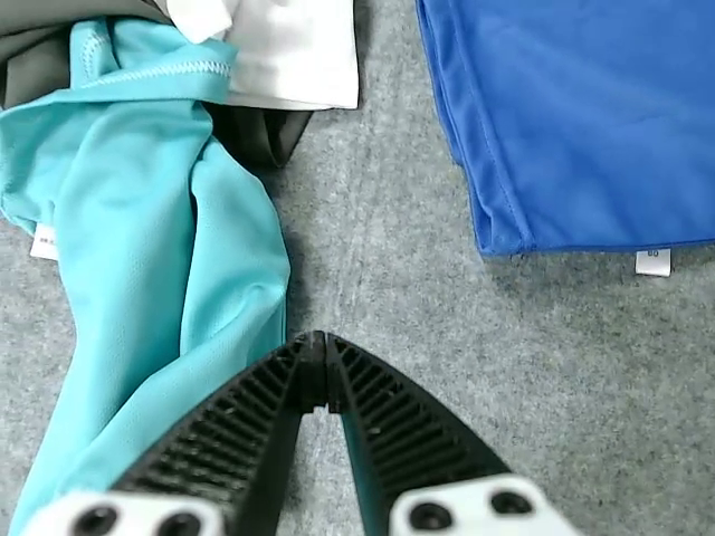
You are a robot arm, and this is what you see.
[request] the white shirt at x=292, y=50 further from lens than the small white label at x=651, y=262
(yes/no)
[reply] yes
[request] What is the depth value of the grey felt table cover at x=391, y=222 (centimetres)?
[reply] Roughly 25.5 cm from the viewpoint.
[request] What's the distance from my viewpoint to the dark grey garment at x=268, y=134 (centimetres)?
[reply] About 27.2 cm.
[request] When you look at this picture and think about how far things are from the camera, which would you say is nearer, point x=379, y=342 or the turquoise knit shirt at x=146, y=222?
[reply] Should be the turquoise knit shirt at x=146, y=222.
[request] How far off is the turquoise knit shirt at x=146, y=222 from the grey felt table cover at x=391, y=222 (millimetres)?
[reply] Around 114 mm.
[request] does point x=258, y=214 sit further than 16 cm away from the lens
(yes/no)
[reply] yes
